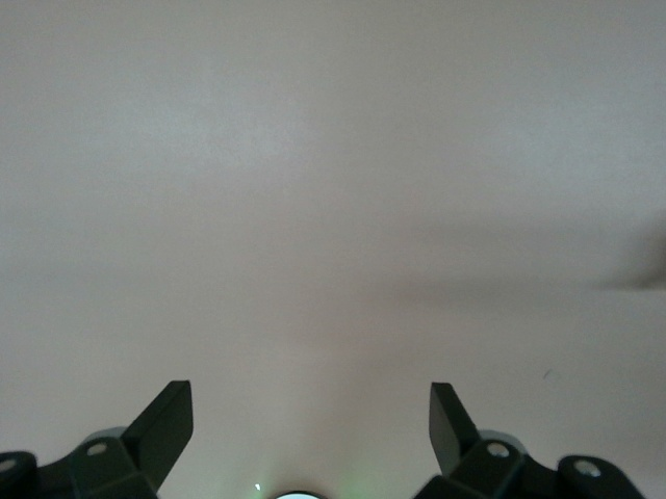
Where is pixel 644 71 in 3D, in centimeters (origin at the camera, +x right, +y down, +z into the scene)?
(41.8, -24.8, 54.2)

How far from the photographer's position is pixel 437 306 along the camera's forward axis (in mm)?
617

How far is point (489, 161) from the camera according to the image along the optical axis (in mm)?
572

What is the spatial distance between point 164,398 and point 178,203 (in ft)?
1.674

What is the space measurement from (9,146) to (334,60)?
490 mm

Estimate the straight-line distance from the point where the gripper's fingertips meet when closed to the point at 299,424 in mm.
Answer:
548

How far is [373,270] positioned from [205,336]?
285 millimetres

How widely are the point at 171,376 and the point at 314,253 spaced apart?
1.034 ft

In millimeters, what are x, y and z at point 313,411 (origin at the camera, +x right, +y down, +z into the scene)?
(-37, 257, 658)

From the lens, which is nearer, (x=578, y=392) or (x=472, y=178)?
(x=472, y=178)

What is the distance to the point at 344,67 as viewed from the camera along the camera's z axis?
55.3 centimetres

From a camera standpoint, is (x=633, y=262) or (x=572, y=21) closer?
(x=572, y=21)

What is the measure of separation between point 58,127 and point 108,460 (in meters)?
0.634

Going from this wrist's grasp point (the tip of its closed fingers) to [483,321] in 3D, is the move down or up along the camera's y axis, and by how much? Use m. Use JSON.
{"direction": "down", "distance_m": 0.042}

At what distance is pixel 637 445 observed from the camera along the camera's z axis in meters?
0.653

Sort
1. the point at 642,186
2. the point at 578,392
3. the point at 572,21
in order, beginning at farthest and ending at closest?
the point at 578,392, the point at 642,186, the point at 572,21

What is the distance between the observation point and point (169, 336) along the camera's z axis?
0.640 meters

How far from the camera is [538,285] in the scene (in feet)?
1.987

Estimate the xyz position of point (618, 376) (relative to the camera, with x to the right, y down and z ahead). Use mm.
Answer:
(446, 194, 631)

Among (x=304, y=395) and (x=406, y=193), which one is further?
(x=304, y=395)

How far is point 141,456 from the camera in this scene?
11.5 centimetres

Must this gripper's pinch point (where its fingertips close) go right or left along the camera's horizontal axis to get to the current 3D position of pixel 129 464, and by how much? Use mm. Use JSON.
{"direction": "left", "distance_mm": 45}

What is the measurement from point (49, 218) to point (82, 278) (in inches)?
3.98

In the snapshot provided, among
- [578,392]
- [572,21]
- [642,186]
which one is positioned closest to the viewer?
[572,21]

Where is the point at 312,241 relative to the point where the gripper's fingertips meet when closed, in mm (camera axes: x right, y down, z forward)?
(-25, -81, 438)

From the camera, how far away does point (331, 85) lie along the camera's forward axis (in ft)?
1.831

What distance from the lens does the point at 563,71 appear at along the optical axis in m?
0.545
